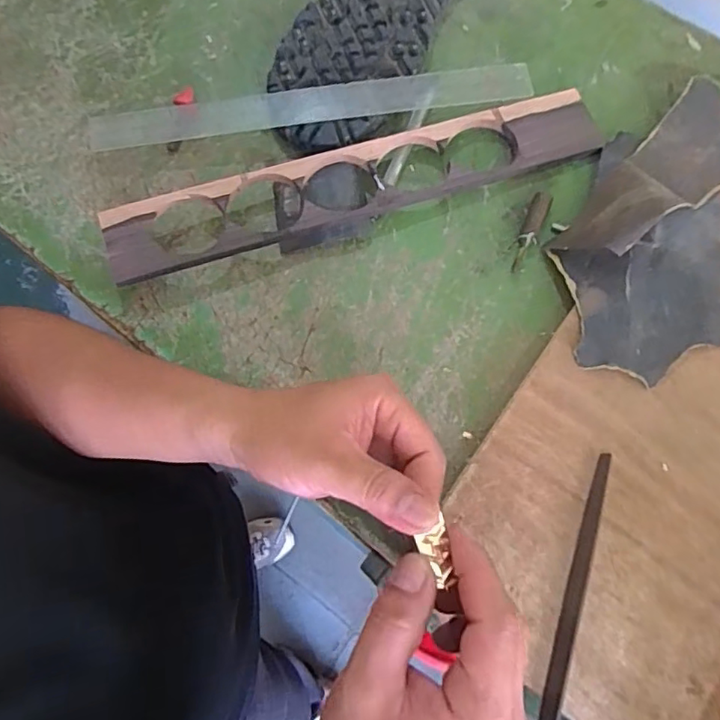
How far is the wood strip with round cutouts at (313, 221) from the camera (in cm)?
38.1
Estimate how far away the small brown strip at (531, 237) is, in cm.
37.9
